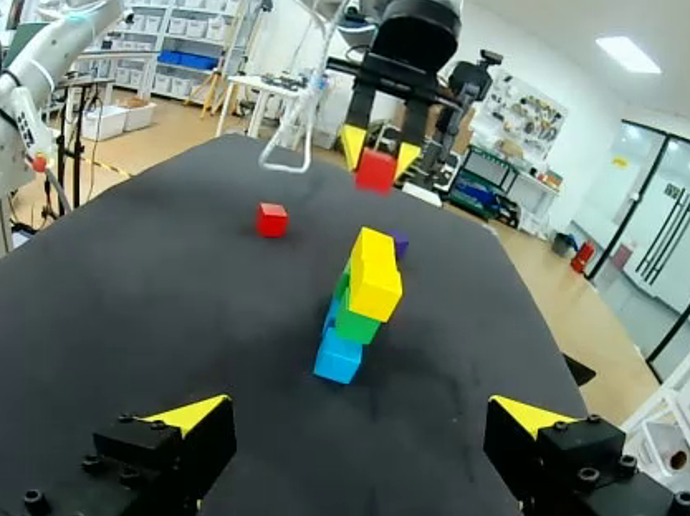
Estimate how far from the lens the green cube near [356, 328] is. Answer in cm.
26.8
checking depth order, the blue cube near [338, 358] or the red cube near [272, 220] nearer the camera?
blue cube
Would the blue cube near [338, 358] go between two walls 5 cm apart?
Yes.
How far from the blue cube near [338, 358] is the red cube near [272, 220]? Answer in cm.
21.8
